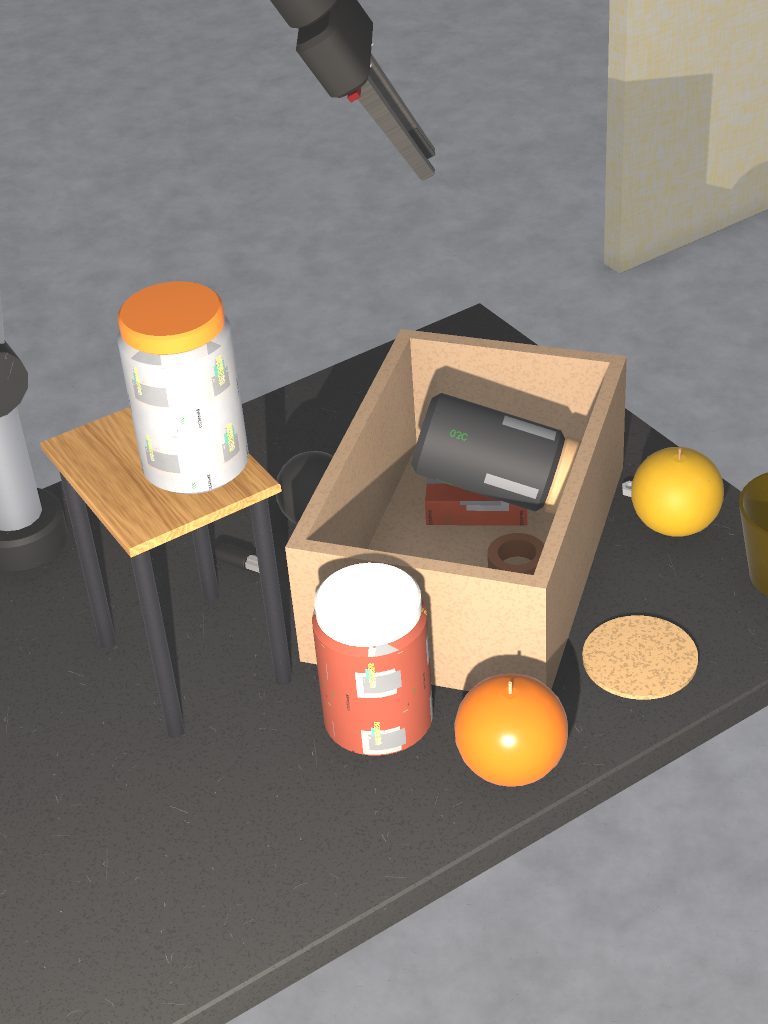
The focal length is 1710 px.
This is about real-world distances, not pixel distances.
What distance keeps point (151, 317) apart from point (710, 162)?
205.8 centimetres

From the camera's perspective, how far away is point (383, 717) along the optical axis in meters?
1.245

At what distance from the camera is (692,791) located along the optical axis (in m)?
2.107

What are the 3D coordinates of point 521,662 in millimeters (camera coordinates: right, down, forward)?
(103, 113, 1286)

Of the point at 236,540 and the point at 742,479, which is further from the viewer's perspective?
the point at 742,479

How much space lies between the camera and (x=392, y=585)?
123.2cm

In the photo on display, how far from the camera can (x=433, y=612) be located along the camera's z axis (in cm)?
128.1

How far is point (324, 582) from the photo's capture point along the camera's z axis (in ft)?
4.064

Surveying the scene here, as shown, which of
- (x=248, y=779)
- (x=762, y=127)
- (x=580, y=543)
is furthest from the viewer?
(x=762, y=127)

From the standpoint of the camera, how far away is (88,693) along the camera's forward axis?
134.8 centimetres

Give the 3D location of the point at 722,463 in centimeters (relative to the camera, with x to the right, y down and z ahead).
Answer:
(51.4, -7.4, 259.8)

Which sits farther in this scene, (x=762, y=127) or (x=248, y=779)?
(x=762, y=127)

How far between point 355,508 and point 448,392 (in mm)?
171

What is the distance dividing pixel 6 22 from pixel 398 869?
3.302 metres

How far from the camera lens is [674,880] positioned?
200.5cm

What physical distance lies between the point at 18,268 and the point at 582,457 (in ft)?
6.718

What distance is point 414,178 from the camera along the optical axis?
334.0 centimetres
